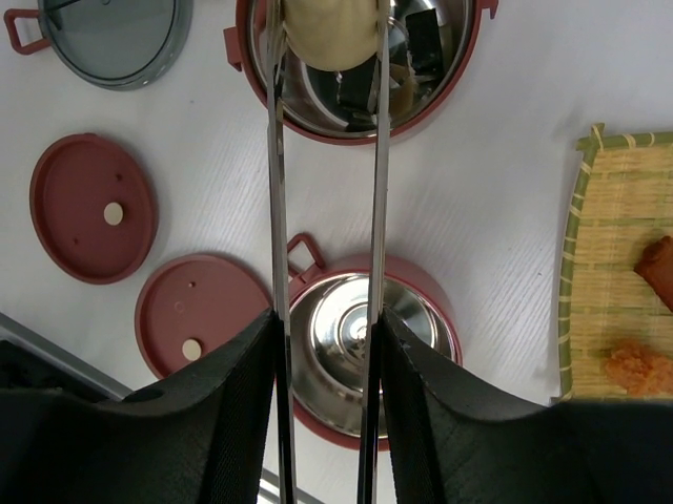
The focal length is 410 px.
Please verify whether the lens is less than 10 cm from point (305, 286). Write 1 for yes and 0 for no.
0

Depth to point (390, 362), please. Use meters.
Roughly 0.110 m from the viewpoint.

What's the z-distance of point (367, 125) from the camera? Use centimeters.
Estimated at 30.8 cm.

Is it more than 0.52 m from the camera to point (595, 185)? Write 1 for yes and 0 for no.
0

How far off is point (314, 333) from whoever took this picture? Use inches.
Roughly 14.5 in.

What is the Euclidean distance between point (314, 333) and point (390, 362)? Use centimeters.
Just about 26.4 cm.

